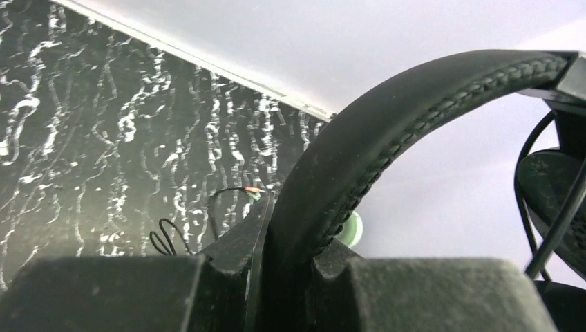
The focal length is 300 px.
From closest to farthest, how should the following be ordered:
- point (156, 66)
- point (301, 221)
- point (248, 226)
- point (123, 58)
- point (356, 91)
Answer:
point (301, 221), point (248, 226), point (123, 58), point (156, 66), point (356, 91)

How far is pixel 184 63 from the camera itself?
0.598m

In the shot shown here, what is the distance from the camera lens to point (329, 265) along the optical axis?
73 millimetres

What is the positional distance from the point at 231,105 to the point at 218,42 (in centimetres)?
13.0

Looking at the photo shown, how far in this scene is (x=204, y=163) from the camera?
1.895ft

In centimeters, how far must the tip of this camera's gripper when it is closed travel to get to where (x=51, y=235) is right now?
41.0

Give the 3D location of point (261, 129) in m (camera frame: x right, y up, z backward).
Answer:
(-0.061, 0.091, -0.697)

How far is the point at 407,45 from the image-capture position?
626 mm

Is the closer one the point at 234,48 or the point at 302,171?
the point at 302,171

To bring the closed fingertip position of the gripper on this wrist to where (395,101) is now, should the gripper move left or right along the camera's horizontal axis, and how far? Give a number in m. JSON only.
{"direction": "right", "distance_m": 0.031}

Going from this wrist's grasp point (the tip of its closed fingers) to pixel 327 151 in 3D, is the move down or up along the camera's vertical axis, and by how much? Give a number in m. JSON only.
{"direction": "up", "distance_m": 0.023}

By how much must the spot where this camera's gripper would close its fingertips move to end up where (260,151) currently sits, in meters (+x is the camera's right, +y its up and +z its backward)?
(-0.060, 0.056, -0.529)

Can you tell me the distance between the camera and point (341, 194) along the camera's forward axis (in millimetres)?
74

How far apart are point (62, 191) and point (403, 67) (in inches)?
27.78

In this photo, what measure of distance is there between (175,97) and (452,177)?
0.598 m

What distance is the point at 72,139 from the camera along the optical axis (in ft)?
1.446

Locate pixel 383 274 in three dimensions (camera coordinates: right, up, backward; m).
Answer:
(0.011, -0.012, -0.034)

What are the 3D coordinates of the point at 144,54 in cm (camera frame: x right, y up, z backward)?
(-26.4, 21.0, -54.5)

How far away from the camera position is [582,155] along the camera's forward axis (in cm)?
12.4

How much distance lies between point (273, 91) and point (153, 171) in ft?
1.206

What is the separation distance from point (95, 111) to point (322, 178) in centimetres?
51.1

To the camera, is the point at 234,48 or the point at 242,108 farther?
the point at 242,108

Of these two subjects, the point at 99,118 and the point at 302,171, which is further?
the point at 99,118

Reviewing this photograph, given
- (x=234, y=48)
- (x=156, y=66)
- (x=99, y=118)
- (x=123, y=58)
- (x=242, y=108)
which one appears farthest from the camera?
(x=242, y=108)

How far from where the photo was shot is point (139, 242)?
1.544ft

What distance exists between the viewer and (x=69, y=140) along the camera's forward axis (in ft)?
1.436

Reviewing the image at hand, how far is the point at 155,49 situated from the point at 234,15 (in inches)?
6.49
